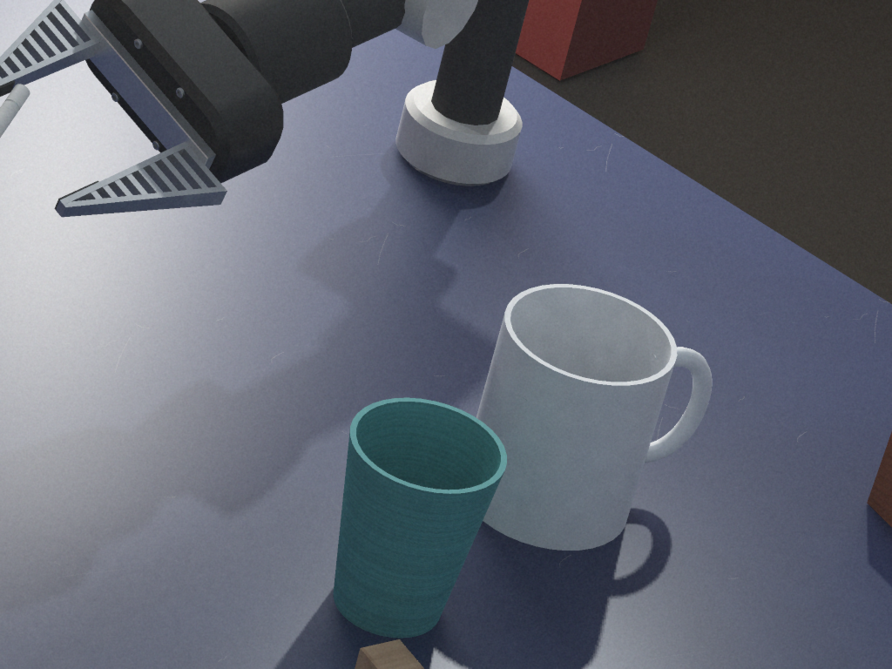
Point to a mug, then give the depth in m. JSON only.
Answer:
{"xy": [578, 420], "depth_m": 1.791}

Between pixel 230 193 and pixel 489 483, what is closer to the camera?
pixel 489 483

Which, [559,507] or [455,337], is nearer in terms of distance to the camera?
[559,507]

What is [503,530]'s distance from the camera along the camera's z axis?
183.5 centimetres

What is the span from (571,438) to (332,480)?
0.130 meters

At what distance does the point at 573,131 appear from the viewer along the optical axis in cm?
220.2

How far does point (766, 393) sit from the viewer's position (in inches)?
78.80

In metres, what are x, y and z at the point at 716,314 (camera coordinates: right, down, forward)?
(0.153, -0.011, 2.059)

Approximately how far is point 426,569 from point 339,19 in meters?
0.300

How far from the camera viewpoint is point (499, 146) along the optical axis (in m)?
2.107

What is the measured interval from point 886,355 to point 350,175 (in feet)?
1.064

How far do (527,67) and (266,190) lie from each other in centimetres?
154.3

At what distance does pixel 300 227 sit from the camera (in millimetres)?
2039

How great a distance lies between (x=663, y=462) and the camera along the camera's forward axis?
1.922 meters

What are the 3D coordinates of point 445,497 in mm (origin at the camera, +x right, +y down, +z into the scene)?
(0, 76, 1687)

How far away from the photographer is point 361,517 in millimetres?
1711

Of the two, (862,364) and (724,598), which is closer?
(724,598)

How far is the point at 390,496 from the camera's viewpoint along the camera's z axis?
1691 mm
